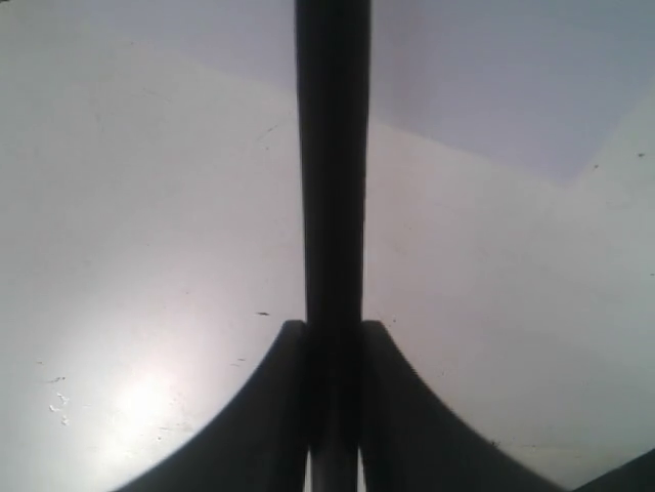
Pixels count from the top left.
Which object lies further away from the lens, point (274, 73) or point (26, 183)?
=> point (26, 183)
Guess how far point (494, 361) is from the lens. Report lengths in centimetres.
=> ~22.9cm
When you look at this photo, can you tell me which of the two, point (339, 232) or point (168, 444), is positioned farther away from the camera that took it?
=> point (168, 444)
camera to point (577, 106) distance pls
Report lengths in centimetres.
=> ~14.6cm
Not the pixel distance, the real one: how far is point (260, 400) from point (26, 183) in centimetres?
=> ~15.6cm
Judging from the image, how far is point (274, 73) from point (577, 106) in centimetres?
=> ~8.9cm
